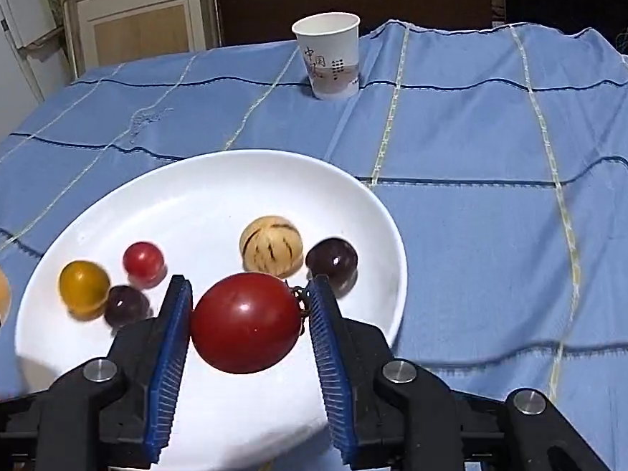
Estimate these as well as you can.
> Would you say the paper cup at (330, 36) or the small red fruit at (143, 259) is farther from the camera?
For the paper cup at (330, 36) versus the small red fruit at (143, 259), the deeper object is the paper cup.
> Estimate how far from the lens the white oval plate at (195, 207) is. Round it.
In camera coordinates, the white oval plate at (195, 207) has a depth of 0.36m.
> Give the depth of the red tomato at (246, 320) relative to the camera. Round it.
The red tomato at (246, 320) lies at roughly 0.11m from the camera.
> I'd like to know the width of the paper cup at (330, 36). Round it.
Width-wise, the paper cup at (330, 36) comes in at 0.06m.
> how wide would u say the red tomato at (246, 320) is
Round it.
A grasp on the red tomato at (246, 320) requires a jaw opening of about 0.03m.
